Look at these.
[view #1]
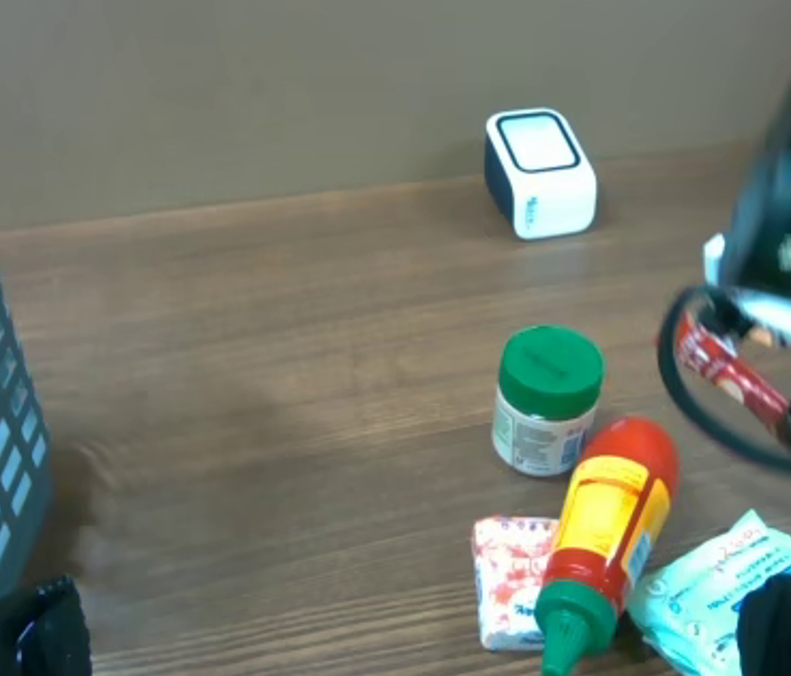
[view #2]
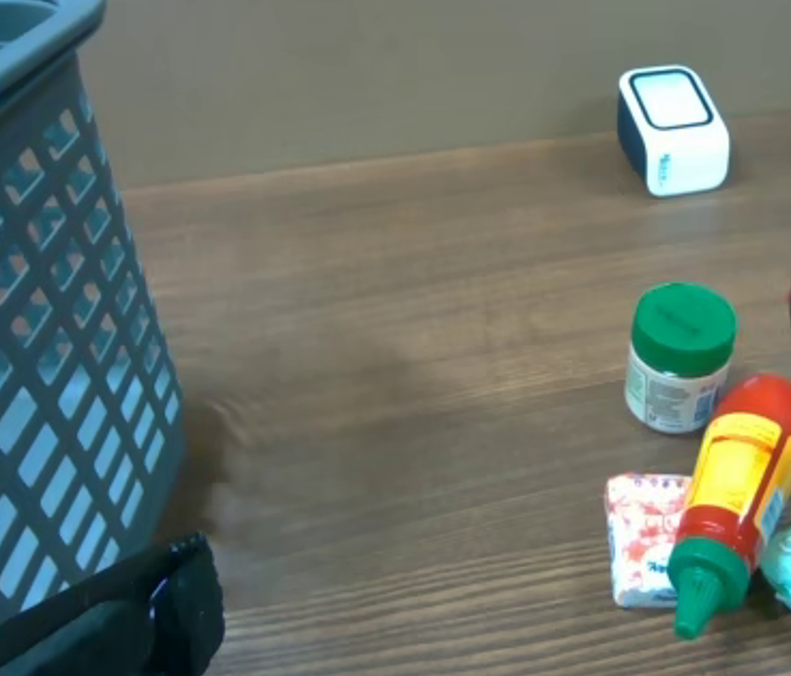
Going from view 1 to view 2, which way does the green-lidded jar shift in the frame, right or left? Right
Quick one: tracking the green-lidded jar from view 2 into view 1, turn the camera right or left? Left
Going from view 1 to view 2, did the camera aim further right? No
